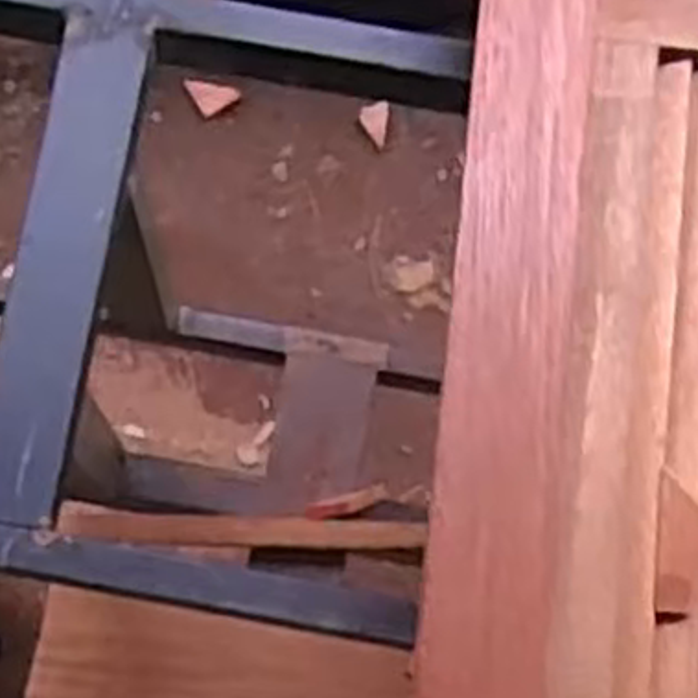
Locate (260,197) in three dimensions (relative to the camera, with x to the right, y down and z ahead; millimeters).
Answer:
(-130, -220, 1989)

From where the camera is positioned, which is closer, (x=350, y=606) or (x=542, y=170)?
(x=542, y=170)

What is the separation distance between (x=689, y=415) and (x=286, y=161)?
1.317 m

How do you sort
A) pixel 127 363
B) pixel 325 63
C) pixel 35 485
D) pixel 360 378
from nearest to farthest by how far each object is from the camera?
1. pixel 35 485
2. pixel 325 63
3. pixel 360 378
4. pixel 127 363

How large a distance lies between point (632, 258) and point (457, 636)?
0.231m

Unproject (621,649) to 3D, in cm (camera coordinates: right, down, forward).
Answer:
(14.3, 15.8, 72.0)

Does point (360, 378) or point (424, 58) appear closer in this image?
point (424, 58)

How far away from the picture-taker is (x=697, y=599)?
734mm

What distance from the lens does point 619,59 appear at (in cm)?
77.7

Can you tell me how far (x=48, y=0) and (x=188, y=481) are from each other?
567 mm

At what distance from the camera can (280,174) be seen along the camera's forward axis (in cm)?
200.3

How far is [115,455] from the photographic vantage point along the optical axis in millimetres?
1274

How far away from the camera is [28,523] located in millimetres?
822

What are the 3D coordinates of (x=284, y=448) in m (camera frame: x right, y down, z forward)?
(-0.061, 0.093, 1.268)

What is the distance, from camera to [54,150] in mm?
858

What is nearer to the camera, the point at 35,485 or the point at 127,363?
the point at 35,485

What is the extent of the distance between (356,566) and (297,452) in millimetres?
119

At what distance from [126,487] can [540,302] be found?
2.153 feet

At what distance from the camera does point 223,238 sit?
200.9cm

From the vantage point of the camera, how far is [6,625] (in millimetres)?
1855

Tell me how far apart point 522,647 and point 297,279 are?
1313mm

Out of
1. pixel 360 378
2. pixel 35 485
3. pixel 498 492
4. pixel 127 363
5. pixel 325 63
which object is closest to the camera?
pixel 498 492

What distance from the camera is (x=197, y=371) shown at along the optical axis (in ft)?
6.390
